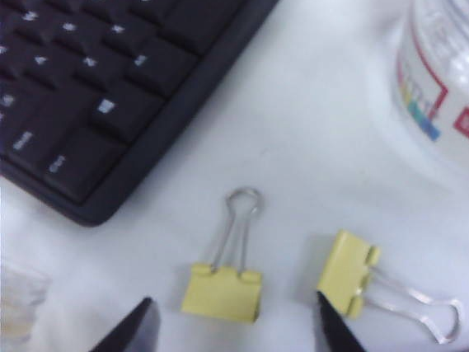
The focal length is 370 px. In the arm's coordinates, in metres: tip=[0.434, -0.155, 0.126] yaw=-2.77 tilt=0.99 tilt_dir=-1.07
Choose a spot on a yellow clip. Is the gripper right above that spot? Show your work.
Yellow clip: pixel (220, 292)
Spot straight below the gripper: (263, 316)
Offset right in the image ≈ -0.015 m
Offset up in the image ≈ 0.007 m
Image right, in the arm's axes = (cos(yaw), sin(yaw)) = (cos(-2.77), sin(-2.77)) = (-0.932, -0.363)
Image up, in the arm's axes = (-sin(yaw), cos(yaw)) = (0.363, -0.932)
Move = offset right × image right + offset up × image up = -0.015 × (-0.932, -0.363) + 0.007 × (0.363, -0.932) = (0.017, -0.001) m
New position = tip + move = (0.434, -0.155) + (0.017, -0.001) = (0.451, -0.156) m
Distance to move = √(0.017² + (-0.001)²) = 0.017 m
Lined up (within 0.02 m)? 0.017 < 0.02, so yes
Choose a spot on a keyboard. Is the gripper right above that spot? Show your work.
Keyboard: pixel (118, 44)
Spot straight below the gripper: (263, 316)
Offset right in the image ≈ -0.061 m
Offset up in the image ≈ 0.104 m
Image right, in the arm's axes = (cos(yaw), sin(yaw)) = (cos(-2.77), sin(-2.77)) = (-0.932, -0.363)
Image up, in the arm's axes = (-sin(yaw), cos(yaw)) = (0.363, -0.932)
Move = offset right × image right + offset up × image up = -0.061 × (-0.932, -0.363) + 0.104 × (0.363, -0.932) = (0.095, -0.075) m
New position = tip + move = (0.434, -0.155) + (0.095, -0.075) = (0.529, -0.230) m
Distance to move = √(0.095² + (-0.075)²) = 0.121 m
Lined up (within 0.02 m)? 0.121 ≥ 0.02, so no
